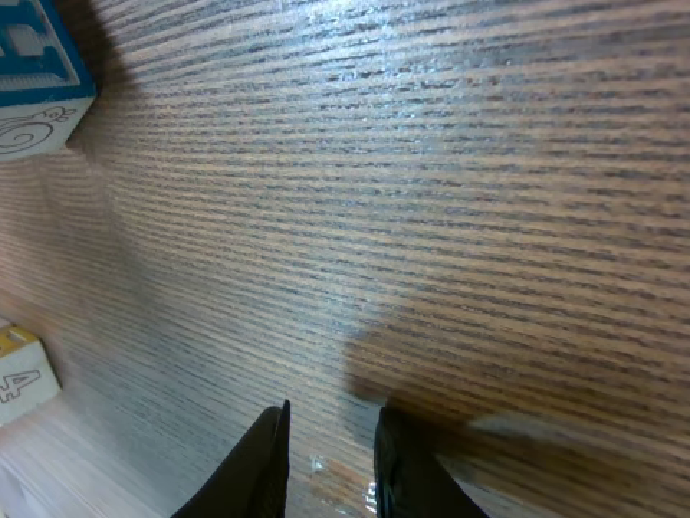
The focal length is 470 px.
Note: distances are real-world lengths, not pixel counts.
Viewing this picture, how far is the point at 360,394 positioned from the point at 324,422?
0.017 meters

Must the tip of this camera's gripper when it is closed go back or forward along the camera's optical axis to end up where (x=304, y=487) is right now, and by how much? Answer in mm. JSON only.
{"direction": "forward", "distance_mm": 31}

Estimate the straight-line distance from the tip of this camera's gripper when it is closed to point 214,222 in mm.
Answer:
51

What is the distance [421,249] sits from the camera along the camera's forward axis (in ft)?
0.248

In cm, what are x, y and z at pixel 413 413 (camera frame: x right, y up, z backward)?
(1.3, -3.0, -9.1)

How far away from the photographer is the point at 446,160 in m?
0.067

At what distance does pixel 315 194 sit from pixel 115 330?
109mm

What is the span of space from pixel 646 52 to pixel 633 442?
5.3 centimetres

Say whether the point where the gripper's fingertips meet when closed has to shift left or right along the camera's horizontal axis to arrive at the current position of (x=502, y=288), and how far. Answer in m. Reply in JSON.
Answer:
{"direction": "right", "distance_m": 0.026}

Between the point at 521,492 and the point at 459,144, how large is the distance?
63mm

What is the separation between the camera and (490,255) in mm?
69

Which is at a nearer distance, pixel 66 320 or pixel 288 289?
pixel 288 289

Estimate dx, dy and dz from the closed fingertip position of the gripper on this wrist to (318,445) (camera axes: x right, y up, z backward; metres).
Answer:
(-0.004, -0.011, -0.019)

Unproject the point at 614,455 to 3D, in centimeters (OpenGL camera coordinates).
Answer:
(4.0, -2.9, -7.0)

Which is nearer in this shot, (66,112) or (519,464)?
(519,464)

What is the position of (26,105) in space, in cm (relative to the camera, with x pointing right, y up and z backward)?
(-6.8, 3.3, -9.8)

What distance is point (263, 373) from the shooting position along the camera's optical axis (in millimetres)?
115

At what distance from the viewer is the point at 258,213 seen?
0.308ft

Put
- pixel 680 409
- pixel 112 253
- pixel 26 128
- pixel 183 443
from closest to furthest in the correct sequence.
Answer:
1. pixel 680 409
2. pixel 26 128
3. pixel 112 253
4. pixel 183 443

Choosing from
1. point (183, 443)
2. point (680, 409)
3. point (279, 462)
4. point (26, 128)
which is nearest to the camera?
point (680, 409)

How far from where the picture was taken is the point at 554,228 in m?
0.062

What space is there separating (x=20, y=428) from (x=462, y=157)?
37.4 cm

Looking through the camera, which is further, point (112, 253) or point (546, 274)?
point (112, 253)

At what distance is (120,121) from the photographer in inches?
4.28

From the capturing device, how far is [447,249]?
73 mm

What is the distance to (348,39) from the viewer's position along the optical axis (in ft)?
0.224

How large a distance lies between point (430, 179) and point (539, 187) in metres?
0.015
